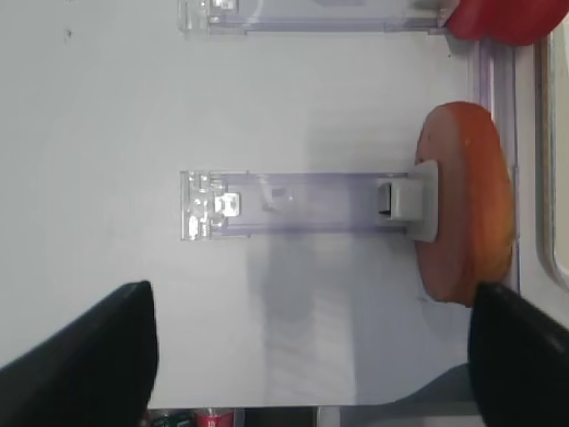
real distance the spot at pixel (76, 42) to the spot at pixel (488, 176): 9 in
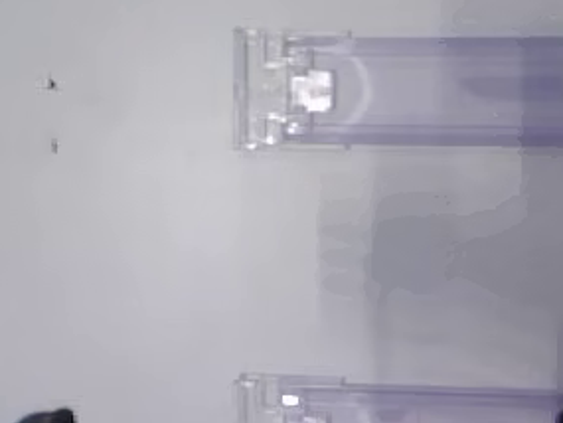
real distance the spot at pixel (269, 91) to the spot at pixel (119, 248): 3 in
